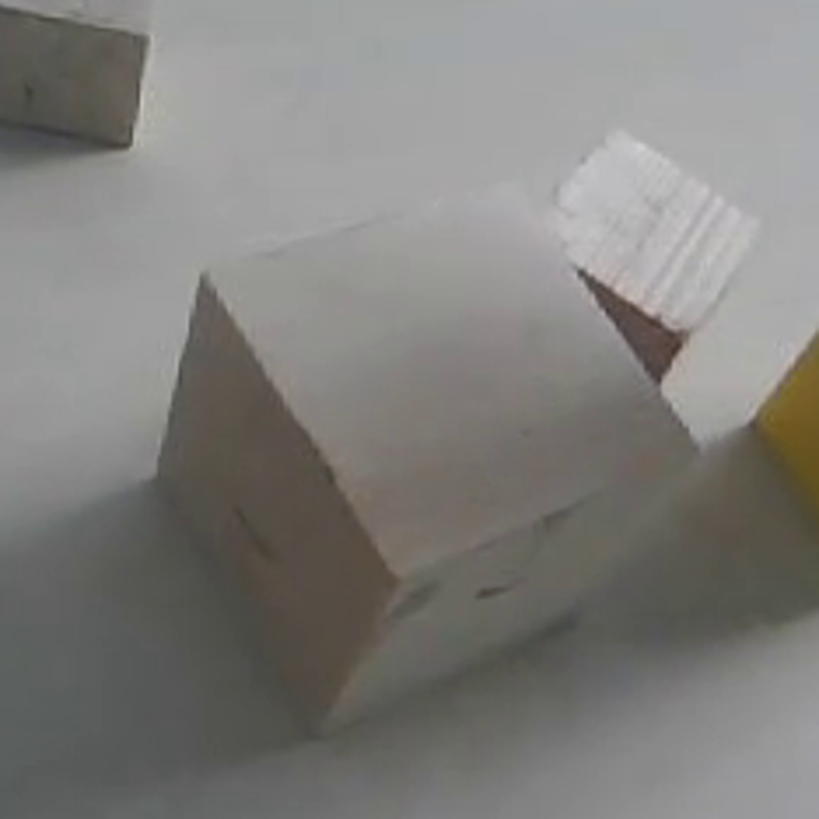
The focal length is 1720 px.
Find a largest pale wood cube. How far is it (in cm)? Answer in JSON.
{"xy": [418, 442], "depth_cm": 34.6}
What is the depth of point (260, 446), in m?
0.358
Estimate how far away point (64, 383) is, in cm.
42.1
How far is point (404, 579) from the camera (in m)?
0.332
